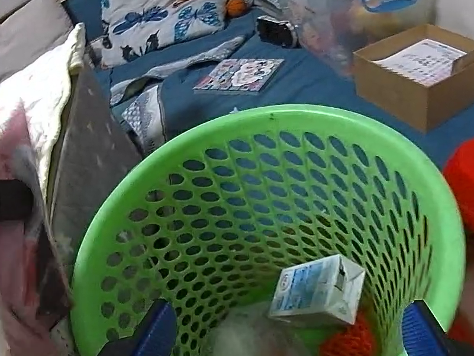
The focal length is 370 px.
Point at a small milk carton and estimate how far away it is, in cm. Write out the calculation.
Location: (318, 289)
Edges: (309, 326), (326, 257)
Apparent size = √((326 − 309)² + (326 − 257)²) = 71 px
True size ≈ 7.5 cm
Distance from the camera = focal length × true size ÷ apparent size = 370 × 7.5 ÷ 71 = 39.1 cm
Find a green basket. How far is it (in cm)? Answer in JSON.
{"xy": [167, 206], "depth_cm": 32.7}
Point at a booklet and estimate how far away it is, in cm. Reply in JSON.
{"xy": [238, 73], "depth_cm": 94.9}
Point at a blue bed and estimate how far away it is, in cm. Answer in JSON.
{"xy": [315, 76], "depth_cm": 86.9}
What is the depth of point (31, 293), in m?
0.153
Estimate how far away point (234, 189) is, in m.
0.361
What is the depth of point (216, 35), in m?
1.263
